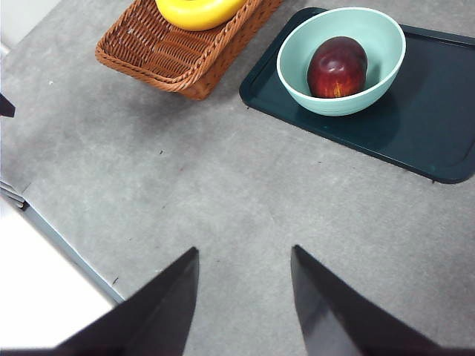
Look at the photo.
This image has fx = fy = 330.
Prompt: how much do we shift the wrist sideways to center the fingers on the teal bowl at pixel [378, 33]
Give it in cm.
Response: 13.7 cm to the right

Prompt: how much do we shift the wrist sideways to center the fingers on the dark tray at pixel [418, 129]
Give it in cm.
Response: 16.9 cm to the right

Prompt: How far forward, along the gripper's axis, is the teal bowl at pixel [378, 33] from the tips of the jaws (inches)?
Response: 10.5 in

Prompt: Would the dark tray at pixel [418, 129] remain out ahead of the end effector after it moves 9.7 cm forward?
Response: yes

